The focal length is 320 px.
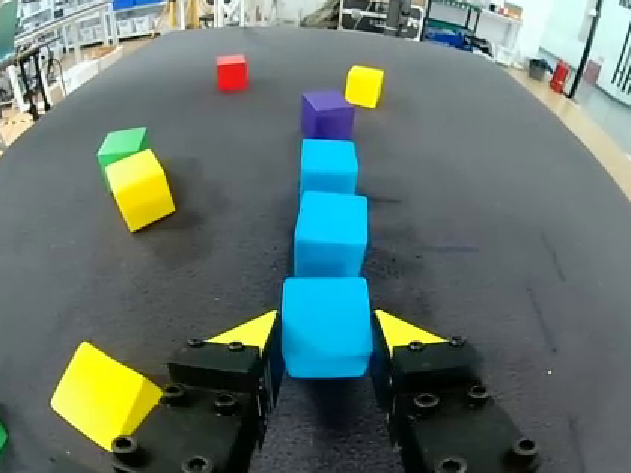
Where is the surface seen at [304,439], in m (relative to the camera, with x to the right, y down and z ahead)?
(-0.005, 0.075, 0.101)

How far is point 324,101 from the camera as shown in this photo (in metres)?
0.215

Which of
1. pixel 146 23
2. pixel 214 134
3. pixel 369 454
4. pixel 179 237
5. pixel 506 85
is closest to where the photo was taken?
pixel 369 454

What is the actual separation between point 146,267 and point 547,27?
555.3 centimetres

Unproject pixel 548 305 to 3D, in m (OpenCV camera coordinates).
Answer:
(0.127, 0.042, 0.138)

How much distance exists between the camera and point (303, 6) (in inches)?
127.55

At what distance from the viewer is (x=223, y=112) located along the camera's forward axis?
0.257m

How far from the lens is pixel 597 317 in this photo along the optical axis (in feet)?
0.426

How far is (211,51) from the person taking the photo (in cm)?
38.7

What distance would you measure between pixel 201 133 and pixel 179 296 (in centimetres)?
14.7

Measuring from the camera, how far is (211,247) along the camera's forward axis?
15.9cm

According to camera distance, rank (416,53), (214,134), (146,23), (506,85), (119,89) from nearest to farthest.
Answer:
(214,134), (119,89), (506,85), (416,53), (146,23)

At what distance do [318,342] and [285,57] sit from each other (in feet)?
1.257

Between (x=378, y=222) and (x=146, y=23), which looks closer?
(x=378, y=222)

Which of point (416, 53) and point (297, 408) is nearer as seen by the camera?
point (297, 408)

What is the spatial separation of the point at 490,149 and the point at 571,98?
454.9 cm

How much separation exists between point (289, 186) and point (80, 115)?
266 mm

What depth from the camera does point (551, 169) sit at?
23.1 cm

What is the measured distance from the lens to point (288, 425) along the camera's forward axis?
104 mm

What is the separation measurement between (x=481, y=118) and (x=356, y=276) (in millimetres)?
256

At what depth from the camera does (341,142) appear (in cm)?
17.6

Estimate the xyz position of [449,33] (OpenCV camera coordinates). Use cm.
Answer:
(160.7, -242.6, 302.7)

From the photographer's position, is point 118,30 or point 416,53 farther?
point 118,30
